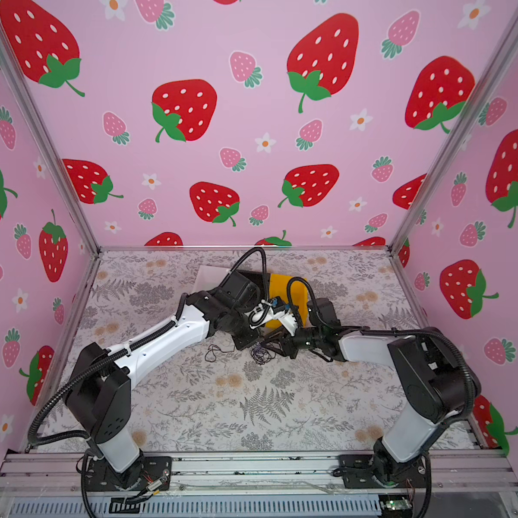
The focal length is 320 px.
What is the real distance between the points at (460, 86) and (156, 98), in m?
0.812
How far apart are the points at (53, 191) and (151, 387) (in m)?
0.696
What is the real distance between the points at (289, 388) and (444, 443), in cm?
40.1
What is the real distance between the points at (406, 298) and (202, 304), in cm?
83.1
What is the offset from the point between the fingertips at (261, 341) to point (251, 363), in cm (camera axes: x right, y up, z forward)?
-2.9, -7.1, 3.0
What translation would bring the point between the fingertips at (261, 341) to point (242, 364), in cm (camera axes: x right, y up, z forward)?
-5.3, -7.4, 2.9
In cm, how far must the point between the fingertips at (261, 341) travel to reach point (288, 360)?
11.2
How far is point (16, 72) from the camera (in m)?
0.778
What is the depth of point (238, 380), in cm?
90.5
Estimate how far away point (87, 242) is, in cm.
120.8
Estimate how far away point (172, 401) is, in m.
0.868
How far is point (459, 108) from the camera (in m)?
0.873
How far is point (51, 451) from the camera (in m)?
0.789
